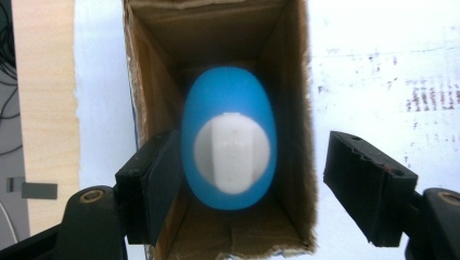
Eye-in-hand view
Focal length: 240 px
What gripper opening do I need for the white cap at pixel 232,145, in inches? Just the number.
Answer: 1.2
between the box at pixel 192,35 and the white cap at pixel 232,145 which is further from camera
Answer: box
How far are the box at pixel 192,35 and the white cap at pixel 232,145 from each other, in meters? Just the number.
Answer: 0.119
